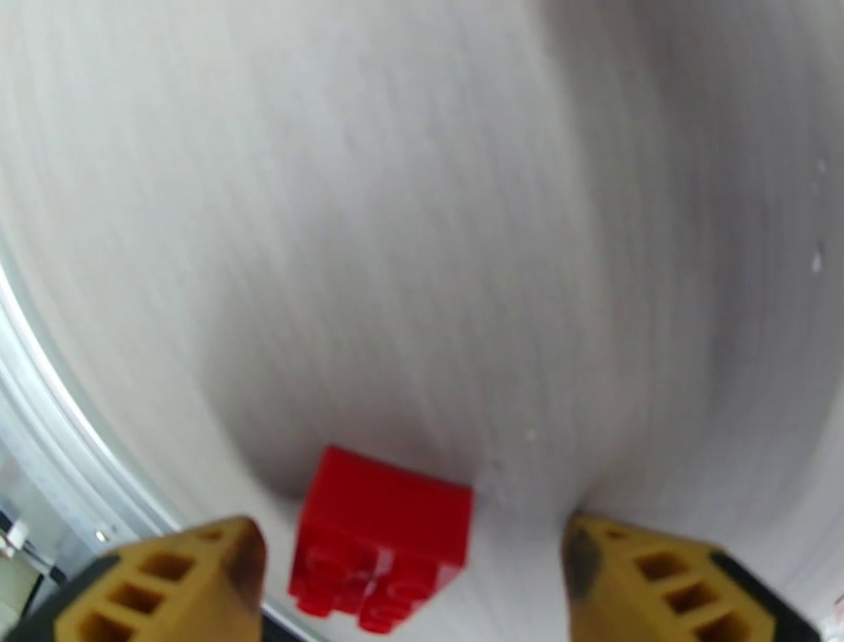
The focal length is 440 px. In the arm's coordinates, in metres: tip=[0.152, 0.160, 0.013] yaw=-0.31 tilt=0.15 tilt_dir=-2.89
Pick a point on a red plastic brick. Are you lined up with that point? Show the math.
Red plastic brick: pixel (382, 543)
Where the gripper would land: (426, 545)
Error right in the picture ≈ -0.006 m
Error up in the picture ≈ 0.019 m
Picture right, in the arm's axes = (cos(yaw), sin(yaw)) = (cos(-0.31), sin(-0.31)) = (0.952, -0.305)
Picture up, in the arm's axes = (-sin(yaw), cos(yaw)) = (0.305, 0.952)
Move = error right × picture right + error up × picture up = -0.006 × (0.952, -0.305) + 0.019 × (0.305, 0.952) = (0.000, 0.020) m
New position = tip + move = (0.152, 0.160) + (0.000, 0.020) = (0.152, 0.180) m
Length of the move = √(0.000² + 0.020²) = 0.02000 m
Lined up (within 0.02 m)? 0.02000 ≥ 0.02, so no
